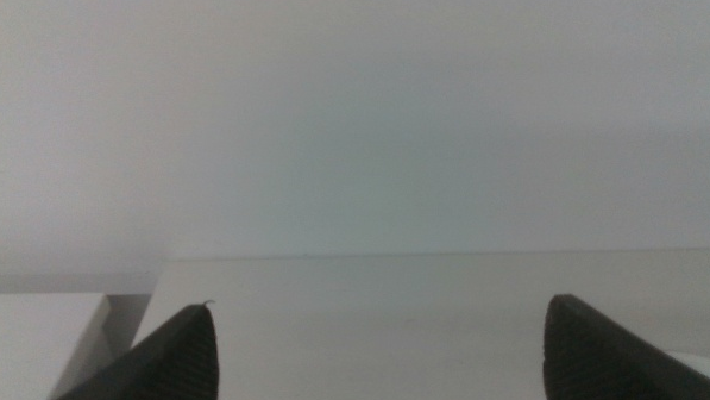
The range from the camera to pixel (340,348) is 56 cm.
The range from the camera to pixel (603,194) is 65 cm.
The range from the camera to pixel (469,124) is 60 cm.
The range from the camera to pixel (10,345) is 57 cm.
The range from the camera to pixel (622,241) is 69 cm.
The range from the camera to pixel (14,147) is 59 cm.
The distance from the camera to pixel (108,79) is 56 cm.
